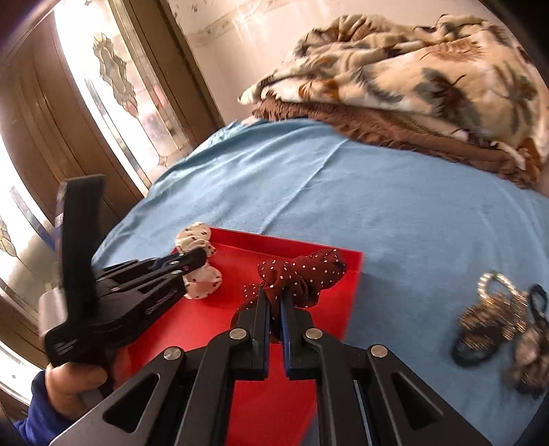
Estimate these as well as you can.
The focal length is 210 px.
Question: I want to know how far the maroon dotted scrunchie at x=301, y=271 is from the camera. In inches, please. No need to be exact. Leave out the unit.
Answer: 5

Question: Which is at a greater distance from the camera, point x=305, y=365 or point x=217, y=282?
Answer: point x=217, y=282

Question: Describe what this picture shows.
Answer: A black gripper held by a hand reaches toward a dark dotted scrunchie at a red tray on a blue-covered surface, with a pale scrunchie nearby, more hair accessories to the right and a patterned blanket behind.

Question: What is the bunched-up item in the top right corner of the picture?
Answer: A patterned blanket

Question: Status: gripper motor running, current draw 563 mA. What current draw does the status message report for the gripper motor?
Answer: 563 mA

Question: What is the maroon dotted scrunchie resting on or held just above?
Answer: A red tray

